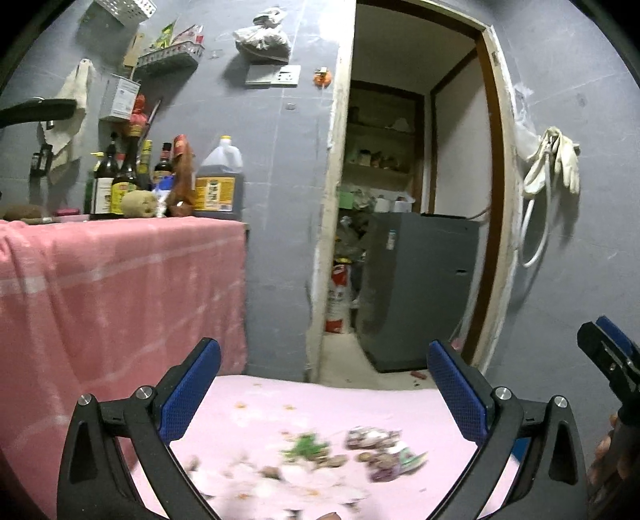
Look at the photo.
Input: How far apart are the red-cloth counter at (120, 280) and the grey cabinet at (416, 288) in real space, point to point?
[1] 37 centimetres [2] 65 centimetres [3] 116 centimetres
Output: 3
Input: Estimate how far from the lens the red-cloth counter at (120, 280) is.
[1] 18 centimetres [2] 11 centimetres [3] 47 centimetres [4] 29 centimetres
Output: 1
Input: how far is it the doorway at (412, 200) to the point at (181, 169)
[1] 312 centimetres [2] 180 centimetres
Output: 2
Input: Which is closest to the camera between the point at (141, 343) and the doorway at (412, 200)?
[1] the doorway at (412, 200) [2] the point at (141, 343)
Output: 2
